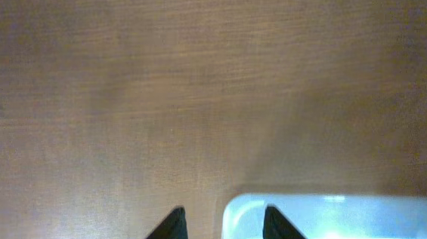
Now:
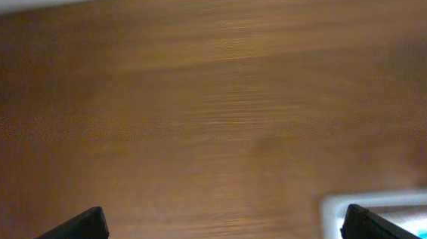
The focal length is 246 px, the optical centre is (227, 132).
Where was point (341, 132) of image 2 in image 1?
[253, 131]
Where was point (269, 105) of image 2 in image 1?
[105, 81]
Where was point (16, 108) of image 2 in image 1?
out of view
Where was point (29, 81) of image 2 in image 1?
out of view
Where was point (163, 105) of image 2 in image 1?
out of view
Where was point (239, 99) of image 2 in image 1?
[39, 72]
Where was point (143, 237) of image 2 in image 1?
out of view
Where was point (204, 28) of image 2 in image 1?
out of view
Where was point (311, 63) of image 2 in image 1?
out of view
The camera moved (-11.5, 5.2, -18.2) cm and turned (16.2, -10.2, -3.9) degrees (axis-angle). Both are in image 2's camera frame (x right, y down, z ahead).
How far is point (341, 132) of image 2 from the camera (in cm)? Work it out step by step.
Match in image 1: (253, 131)
Lens distortion: small
Corrected for the turn = (253, 131) rotated by (-16.2, 10.2, 3.9) degrees = (298, 207)
Disparity in y = 207 − 132 = 75 px
Pixels from centre = 207 − 132 = 75 px
Depth = (focal length × move down − pixels from centre × move ahead) / disparity = (246 × 5.2 − 75 × (-18.2)) / 75 = (1279.2 − (-1365)) / 75 = 2644.2 / 75 = 35.3 cm
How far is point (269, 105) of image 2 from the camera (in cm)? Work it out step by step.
Match in image 1: (105, 81)
Lens distortion: small
Corrected for the turn = (105, 81) rotated by (-16.2, 10.2, 3.9) degrees = (159, 146)
Disparity in x = 159 − 269 = -110 px
Pixels from centre = 159 − 227 = -68 px
Depth = (focal length × move right − pixels from centre × move ahead) / disparity = (246 × (-11.5) − (-68) × (-18.2)) / (-110) = (-2829 − 1237.6) / (-110) = -4066.6 / (-110) = 37.0 cm
